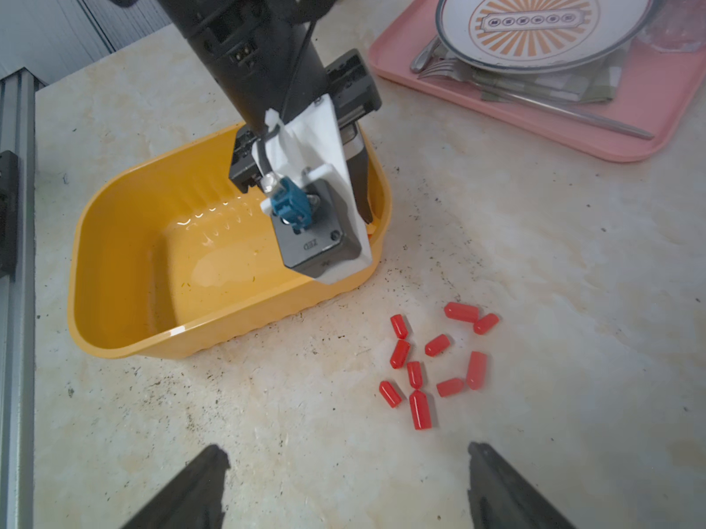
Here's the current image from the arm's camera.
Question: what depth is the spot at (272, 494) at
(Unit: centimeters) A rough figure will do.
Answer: about 20 centimeters

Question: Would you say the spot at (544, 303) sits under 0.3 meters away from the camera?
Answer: yep

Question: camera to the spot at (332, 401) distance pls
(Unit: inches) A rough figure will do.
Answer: about 9 inches

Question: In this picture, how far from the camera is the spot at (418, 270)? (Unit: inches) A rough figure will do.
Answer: about 10 inches

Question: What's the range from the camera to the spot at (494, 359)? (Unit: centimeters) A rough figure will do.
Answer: about 21 centimeters

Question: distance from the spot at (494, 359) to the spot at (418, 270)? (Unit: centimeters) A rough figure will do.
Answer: about 8 centimeters

